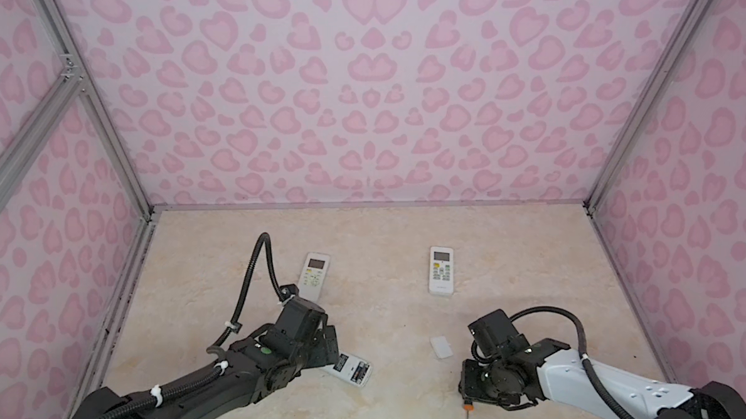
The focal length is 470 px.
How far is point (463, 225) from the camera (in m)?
1.200
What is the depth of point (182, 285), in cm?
107.3
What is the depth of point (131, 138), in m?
1.095
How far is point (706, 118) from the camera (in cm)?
88.9
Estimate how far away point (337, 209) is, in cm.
121.7
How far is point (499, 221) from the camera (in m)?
1.210
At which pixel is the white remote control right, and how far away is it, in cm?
(442, 277), 106.9 cm
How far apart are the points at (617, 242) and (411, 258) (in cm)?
53.9
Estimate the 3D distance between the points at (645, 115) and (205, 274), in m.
1.052
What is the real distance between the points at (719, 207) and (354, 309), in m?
0.726
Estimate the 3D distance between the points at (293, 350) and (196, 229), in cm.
61.8
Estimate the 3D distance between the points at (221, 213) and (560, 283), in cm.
84.7
